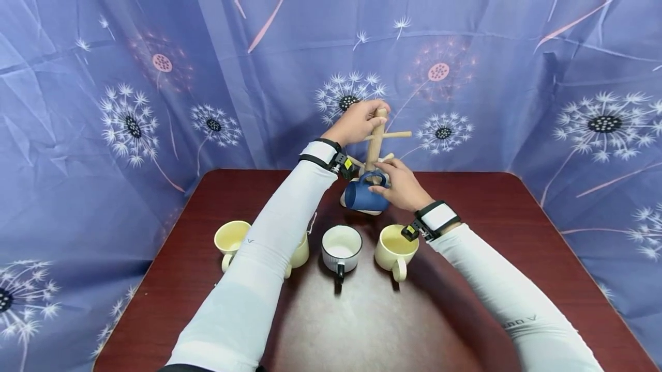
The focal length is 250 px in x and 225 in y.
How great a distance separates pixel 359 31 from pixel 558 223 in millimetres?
707

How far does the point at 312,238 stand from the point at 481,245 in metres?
0.364

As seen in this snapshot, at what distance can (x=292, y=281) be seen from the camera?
0.553 metres

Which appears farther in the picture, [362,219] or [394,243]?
[362,219]

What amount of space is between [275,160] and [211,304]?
0.544 meters

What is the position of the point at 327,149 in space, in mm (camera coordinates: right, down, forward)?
(-2, -67, 405)

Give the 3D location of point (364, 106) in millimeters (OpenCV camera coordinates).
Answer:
(66, -160, 449)

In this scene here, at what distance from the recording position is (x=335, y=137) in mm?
425

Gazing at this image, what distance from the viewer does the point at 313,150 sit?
0.412m

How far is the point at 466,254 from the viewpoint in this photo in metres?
0.394

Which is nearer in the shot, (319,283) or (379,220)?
(319,283)

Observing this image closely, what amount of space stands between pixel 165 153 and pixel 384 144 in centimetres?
58.0

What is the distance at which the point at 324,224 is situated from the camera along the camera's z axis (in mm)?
631

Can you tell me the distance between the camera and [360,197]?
1.915 feet

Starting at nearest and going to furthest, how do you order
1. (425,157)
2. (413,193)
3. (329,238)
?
(413,193), (329,238), (425,157)

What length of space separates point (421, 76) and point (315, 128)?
285mm

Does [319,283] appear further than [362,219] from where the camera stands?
No

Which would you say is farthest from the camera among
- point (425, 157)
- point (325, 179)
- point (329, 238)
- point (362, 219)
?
point (425, 157)

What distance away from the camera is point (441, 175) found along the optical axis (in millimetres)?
854

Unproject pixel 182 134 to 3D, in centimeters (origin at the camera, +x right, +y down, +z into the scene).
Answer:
(-39.2, -15.4, 66.7)

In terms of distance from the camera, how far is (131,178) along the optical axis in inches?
18.75

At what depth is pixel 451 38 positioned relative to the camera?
482mm

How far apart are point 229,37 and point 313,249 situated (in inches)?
21.02
